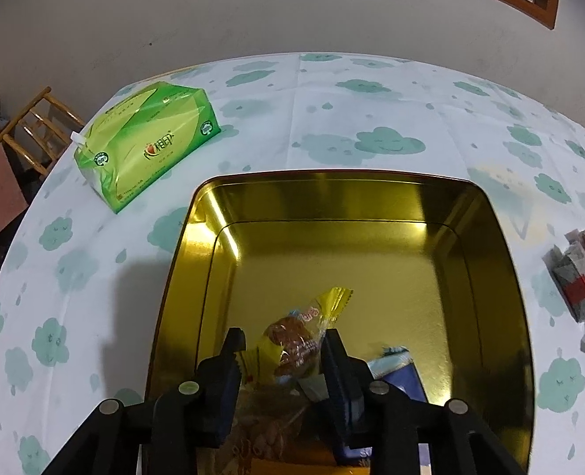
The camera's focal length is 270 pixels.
Tell me which of pixel x=285, y=437 and pixel x=218, y=164 is more distant from the lens. Answer: pixel x=218, y=164
How far off is pixel x=94, y=346 from whoever took this picture? Answer: 14.8 cm
Quick check: how far is the gold tin at x=500, y=284 from pixel x=412, y=277? Answer: 5.8 cm
Please tell me the depth of pixel x=92, y=370 as seen from the camera. Answer: 13.8 cm
For the gold tin at x=500, y=284 and pixel x=412, y=277, whose distance to the camera is larger? Answer: pixel x=412, y=277
